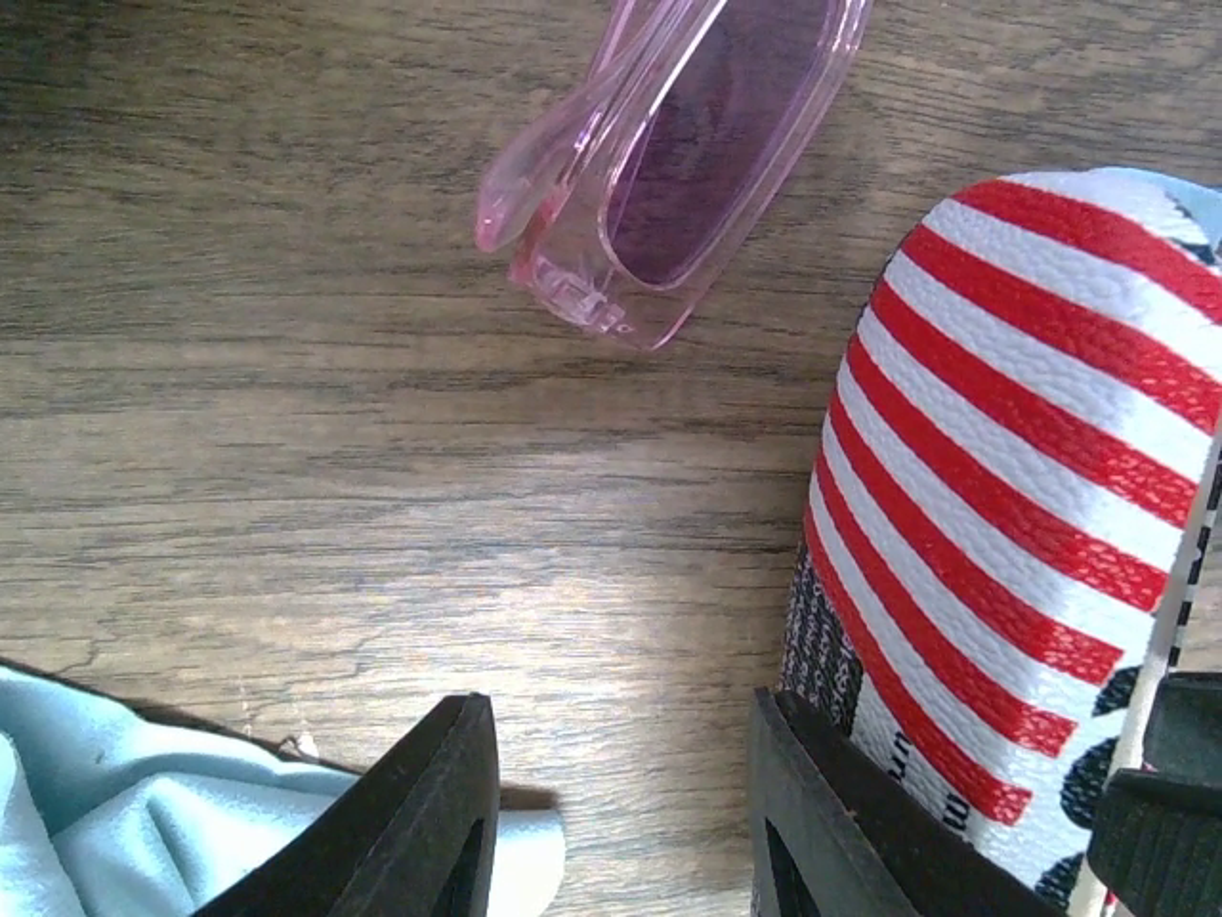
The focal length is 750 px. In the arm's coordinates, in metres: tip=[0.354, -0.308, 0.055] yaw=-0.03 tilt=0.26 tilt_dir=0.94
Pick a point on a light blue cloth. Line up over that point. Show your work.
Light blue cloth: at (134, 816)
Spot straight below the gripper: (586, 597)
Error right in the image: about -0.080 m
Error up in the image: about -0.031 m
Image right, in the arm's axes = (cos(yaw), sin(yaw)) = (cos(-0.03), sin(-0.03)) = (1.000, -0.030)
Image up, in the arm's axes = (-sin(yaw), cos(yaw)) = (0.030, 1.000)
Move = error right * image right + error up * image up = -0.080 * (1.000, -0.030) + (-0.031) * (0.030, 1.000) = (-0.081, -0.029) m
New position = tip + move = (0.354, -0.308) + (-0.081, -0.029) = (0.273, -0.337) m
Distance to move = sqrt((-0.081)^2 + (-0.029)^2) = 0.086 m
Lined up before the move (within 0.02 m)? 0.086 >= 0.02, so no
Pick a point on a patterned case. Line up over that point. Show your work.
Patterned case: at (1016, 482)
Spot straight below the gripper: (586, 597)
Error right in the image: about 0.032 m
Error up in the image: about 0.038 m
Image right, in the arm's axes = (cos(yaw), sin(yaw)) = (cos(-0.03), sin(-0.03)) = (1.000, -0.030)
Image up, in the arm's axes = (-sin(yaw), cos(yaw)) = (0.030, 1.000)
Move = error right * image right + error up * image up = 0.032 * (1.000, -0.030) + 0.038 * (0.030, 1.000) = (0.033, 0.037) m
New position = tip + move = (0.354, -0.308) + (0.033, 0.037) = (0.387, -0.271) m
Distance to move = sqrt(0.033^2 + 0.037^2) = 0.050 m
Lined up before the move (within 0.02 m)? 0.050 >= 0.02, so no
